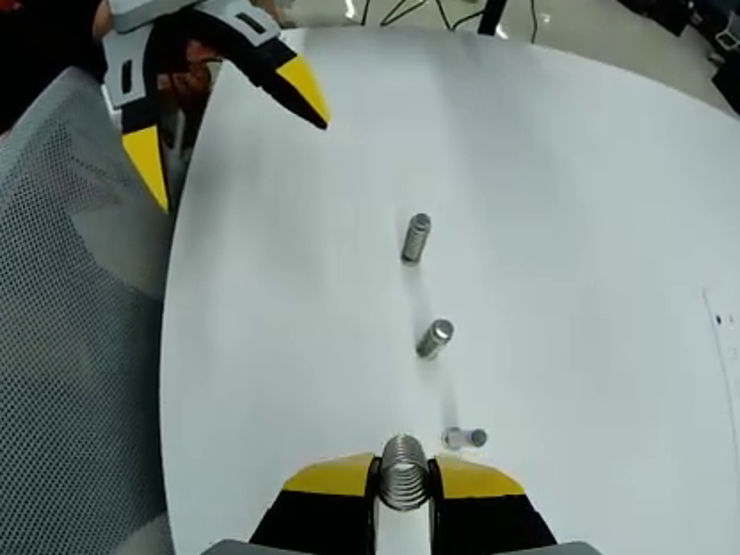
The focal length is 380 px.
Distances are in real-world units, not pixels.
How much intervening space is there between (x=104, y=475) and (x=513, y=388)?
1.072 feet

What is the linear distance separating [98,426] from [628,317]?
471mm

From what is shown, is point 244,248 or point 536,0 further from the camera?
point 536,0

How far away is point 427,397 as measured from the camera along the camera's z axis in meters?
0.262

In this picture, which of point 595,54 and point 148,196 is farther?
point 595,54

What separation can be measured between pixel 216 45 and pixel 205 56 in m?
0.040

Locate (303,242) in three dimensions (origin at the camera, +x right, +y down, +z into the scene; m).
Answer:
(-0.056, -0.029, 0.311)

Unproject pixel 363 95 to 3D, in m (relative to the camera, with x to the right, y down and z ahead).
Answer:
(-0.010, -0.209, 0.396)

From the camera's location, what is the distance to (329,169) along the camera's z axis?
1.133 ft

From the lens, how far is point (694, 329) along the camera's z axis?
0.975 feet

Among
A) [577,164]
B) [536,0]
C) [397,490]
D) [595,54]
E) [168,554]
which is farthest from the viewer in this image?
[536,0]

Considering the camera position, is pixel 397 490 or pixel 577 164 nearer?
pixel 397 490

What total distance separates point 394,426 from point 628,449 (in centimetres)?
21.2

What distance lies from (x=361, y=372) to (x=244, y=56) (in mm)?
230

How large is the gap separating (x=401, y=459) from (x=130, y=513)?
253mm

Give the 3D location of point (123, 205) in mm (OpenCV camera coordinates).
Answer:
(-219, -66, 279)

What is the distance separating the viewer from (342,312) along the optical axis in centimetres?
28.7

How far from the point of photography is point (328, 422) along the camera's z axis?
251 mm

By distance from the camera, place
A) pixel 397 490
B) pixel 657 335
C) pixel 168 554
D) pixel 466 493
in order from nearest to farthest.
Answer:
pixel 466 493, pixel 397 490, pixel 168 554, pixel 657 335

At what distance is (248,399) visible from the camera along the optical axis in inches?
10.04

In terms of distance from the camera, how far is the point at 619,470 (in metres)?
0.238

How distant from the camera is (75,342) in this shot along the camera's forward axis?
0.220 m

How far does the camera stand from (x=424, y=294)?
0.974ft
